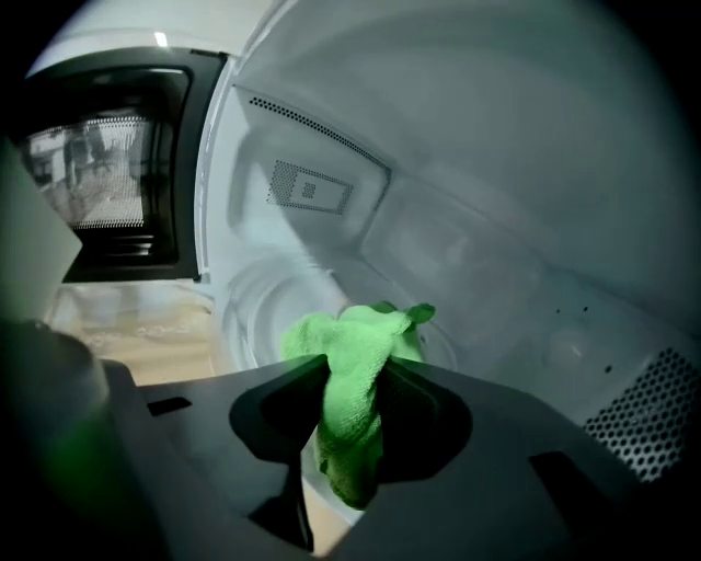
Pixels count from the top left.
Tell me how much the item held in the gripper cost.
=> Can't tell from the photo.
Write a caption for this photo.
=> A gripper holds a green cloth inside an open microwave.
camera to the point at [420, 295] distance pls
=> 0.287 metres
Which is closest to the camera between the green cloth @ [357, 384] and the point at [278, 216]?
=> the green cloth @ [357, 384]
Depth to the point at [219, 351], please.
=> 0.136 metres
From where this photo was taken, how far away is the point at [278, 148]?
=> 0.141 metres
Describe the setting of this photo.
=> It shows the pale interior of what looks like a microwave oven with its door open.
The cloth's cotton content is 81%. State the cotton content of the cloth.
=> The cloth's cotton content is 81%.
